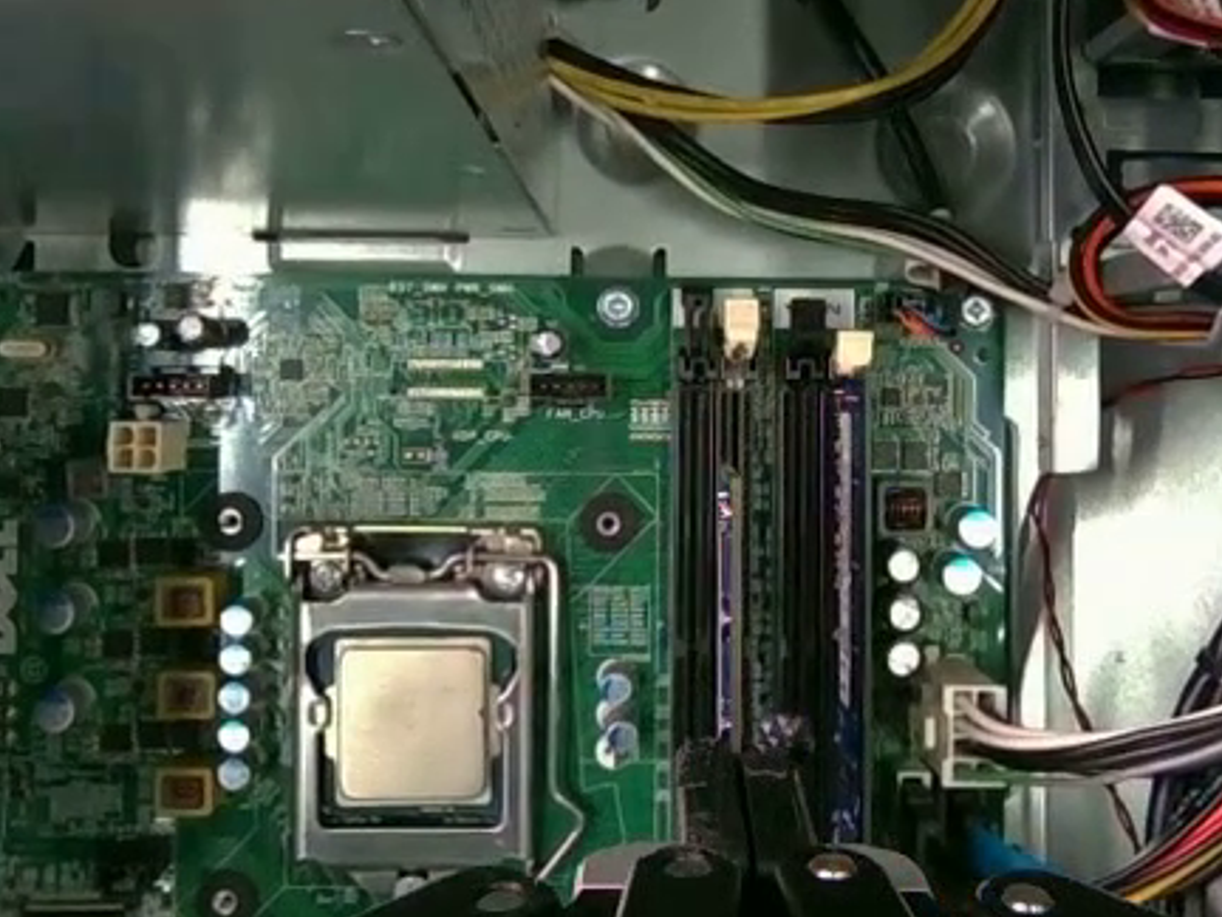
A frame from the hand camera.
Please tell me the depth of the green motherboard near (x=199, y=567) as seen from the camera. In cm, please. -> 22.2 cm.
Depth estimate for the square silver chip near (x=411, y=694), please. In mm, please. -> 217 mm.
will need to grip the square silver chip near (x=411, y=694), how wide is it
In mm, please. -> 31 mm.
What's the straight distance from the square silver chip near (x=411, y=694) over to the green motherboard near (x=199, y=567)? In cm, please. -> 5.0 cm.
